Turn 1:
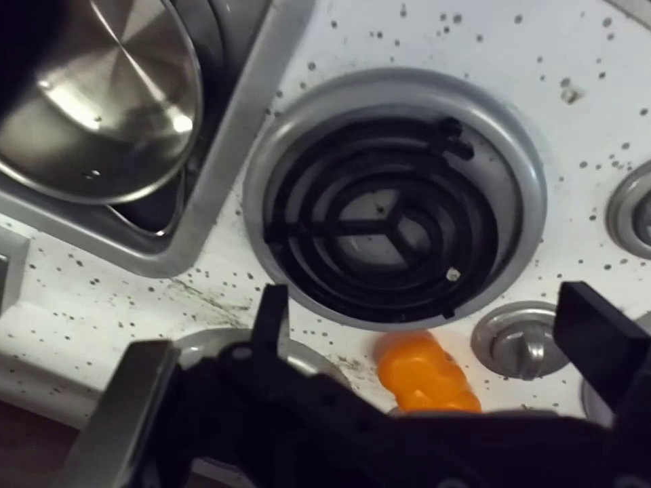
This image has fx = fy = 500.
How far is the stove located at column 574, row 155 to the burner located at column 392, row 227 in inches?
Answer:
It's about 3.2 inches.
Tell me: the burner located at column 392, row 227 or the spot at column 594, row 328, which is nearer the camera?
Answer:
Pretty sure it's the spot at column 594, row 328.
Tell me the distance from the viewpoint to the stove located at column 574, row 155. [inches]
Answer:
The camera is 8.0 inches from the stove located at column 574, row 155.
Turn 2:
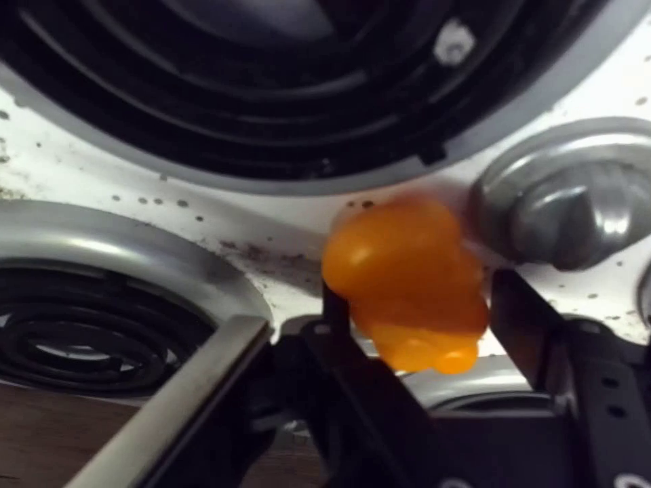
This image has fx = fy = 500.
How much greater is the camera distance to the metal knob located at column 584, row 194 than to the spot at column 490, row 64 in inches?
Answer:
The gap is 1.2 inches.
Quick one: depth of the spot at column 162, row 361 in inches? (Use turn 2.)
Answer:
Around 7.4 inches.
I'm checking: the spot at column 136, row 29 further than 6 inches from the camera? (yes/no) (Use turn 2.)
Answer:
no
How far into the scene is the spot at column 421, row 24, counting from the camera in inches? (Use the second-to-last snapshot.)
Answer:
7.3 inches, roughly.
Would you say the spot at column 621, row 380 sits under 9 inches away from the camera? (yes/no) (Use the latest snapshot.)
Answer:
yes
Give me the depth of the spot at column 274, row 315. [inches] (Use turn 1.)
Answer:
Looks like 5.1 inches.
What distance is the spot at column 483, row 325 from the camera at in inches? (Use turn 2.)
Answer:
It's roughly 5.7 inches from the lens.
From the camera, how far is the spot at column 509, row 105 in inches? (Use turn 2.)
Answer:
The depth is 3.6 inches.
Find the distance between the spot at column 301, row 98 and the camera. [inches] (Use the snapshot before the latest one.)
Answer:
It's roughly 8.0 inches from the lens.
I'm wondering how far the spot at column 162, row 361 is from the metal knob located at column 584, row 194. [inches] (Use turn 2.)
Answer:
About 6.0 inches, straight-line.
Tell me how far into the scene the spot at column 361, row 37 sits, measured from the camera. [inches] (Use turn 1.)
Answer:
It's about 7.5 inches away.
